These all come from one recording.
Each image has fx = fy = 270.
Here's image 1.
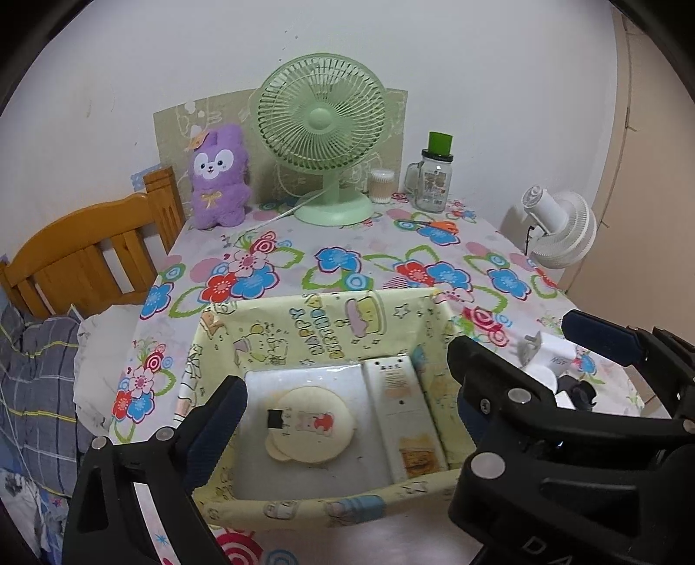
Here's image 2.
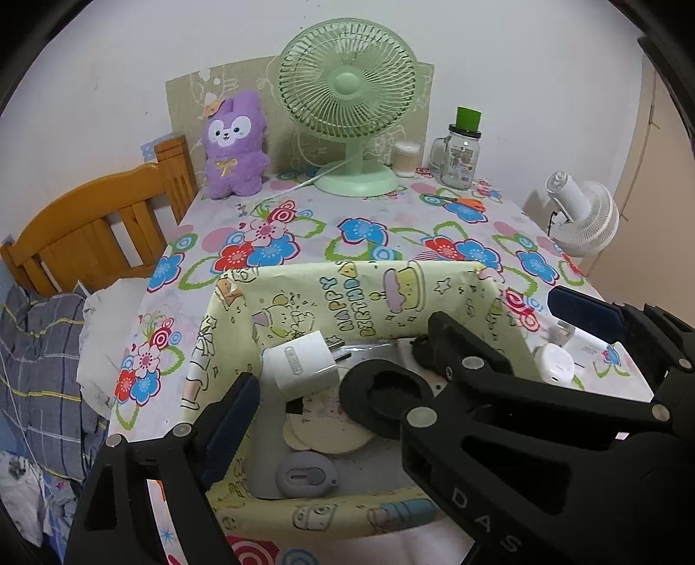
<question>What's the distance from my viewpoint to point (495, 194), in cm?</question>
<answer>I'd estimate 53.0 cm.</answer>
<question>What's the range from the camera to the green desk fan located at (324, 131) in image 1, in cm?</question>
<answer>The camera is 34.1 cm from the green desk fan located at (324, 131) in image 1.</answer>
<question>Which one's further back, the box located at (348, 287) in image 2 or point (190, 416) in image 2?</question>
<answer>the box located at (348, 287) in image 2</answer>
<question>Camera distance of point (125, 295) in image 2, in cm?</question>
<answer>Estimated at 36.9 cm.</answer>
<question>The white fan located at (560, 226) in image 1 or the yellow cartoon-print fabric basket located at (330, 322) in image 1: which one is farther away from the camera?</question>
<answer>The white fan.</answer>
